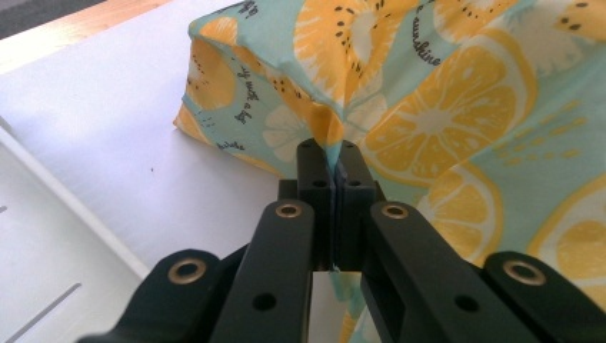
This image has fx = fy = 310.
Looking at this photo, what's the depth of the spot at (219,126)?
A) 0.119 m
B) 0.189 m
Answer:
B
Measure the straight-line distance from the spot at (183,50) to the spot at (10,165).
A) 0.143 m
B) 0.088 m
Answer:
A
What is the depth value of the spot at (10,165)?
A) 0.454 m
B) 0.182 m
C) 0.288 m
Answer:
B
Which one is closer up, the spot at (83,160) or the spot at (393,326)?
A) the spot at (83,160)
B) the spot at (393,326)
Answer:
B
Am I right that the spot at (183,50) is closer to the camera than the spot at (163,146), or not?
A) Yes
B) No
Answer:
B
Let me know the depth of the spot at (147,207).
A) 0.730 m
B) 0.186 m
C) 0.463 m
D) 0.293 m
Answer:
B
